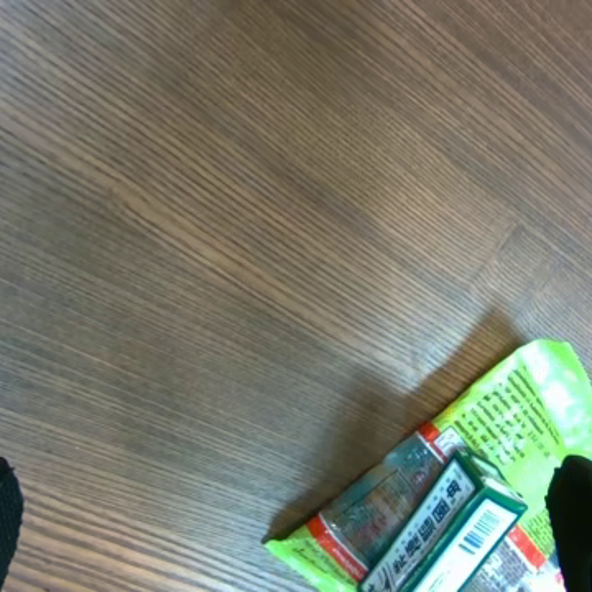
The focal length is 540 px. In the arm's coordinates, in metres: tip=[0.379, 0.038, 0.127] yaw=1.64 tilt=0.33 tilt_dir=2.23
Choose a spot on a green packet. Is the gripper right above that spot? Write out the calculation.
Green packet: at (522, 416)
Where the gripper would land: (194, 287)
Error right in the image: about 0.159 m
Error up in the image: about -0.072 m
Image right, in the arm's axes = (cos(yaw), sin(yaw)) = (cos(1.64), sin(1.64)) = (-0.069, 0.998)
Image up, in the arm's axes = (-sin(yaw), cos(yaw)) = (-0.998, -0.069)
Move = error right * image right + error up * image up = 0.159 * (-0.069, 0.998) + (-0.072) * (-0.998, -0.069) = (0.061, 0.164) m
New position = tip + move = (0.379, 0.038) + (0.061, 0.164) = (0.440, 0.202) m
Length of the move = sqrt(0.061^2 + 0.164^2) = 0.175 m
Lined up (within 0.02 m)? 0.175 >= 0.02, so no
